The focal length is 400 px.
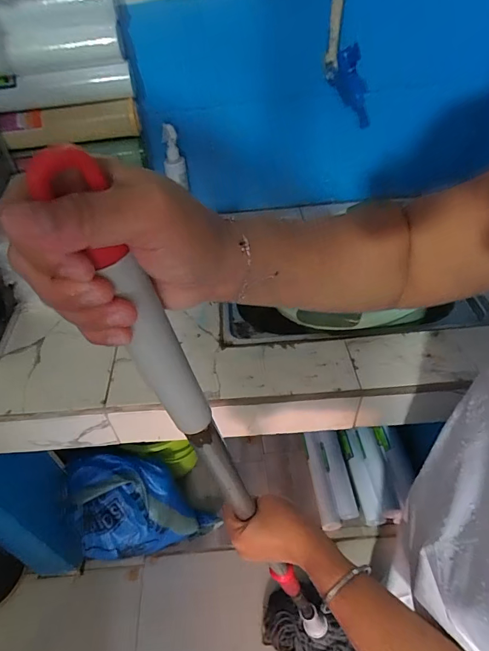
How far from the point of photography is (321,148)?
96.5cm

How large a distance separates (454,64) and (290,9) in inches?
14.71

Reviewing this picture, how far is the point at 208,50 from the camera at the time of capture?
30.54 inches

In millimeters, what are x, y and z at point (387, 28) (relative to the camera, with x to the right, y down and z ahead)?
(269, -562, 836)

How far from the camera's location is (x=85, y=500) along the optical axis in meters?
0.980

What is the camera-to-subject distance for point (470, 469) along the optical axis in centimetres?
27.6

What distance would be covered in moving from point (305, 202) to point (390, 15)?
37.1cm

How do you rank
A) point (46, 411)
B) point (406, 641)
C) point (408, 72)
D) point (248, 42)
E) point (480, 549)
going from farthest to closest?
1. point (408, 72)
2. point (248, 42)
3. point (46, 411)
4. point (406, 641)
5. point (480, 549)

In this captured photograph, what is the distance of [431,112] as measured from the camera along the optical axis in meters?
0.951

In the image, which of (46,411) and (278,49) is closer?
(46,411)

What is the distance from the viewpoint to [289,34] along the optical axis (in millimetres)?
814

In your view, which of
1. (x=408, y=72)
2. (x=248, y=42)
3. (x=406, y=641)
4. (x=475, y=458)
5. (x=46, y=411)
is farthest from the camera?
(x=408, y=72)

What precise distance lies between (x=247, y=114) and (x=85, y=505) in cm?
101.5

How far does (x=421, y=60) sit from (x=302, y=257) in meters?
0.855

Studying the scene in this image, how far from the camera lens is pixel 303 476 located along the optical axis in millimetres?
1374

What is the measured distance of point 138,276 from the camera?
18.5 cm

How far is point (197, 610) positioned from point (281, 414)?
86.2cm

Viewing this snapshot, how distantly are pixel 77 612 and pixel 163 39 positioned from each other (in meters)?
1.439

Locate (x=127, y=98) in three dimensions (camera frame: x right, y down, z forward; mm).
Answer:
(-233, -437, 810)

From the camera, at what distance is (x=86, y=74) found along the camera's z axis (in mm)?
770

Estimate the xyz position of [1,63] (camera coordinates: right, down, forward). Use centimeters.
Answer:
(-45.5, -48.1, 76.3)

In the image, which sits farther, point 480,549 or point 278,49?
point 278,49

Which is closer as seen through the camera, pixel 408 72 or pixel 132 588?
pixel 408 72
